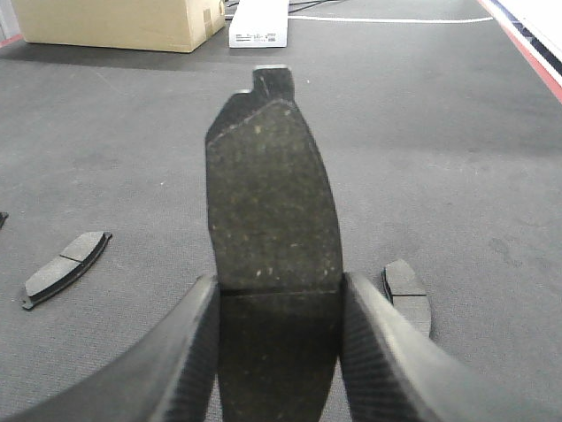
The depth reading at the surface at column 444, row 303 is 43 cm.
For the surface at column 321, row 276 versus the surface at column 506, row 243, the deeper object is the surface at column 506, row 243.
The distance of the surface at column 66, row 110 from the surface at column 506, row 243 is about 75 cm.
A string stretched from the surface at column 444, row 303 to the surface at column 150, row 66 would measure 82 cm.
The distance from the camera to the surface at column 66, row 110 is 80 cm.
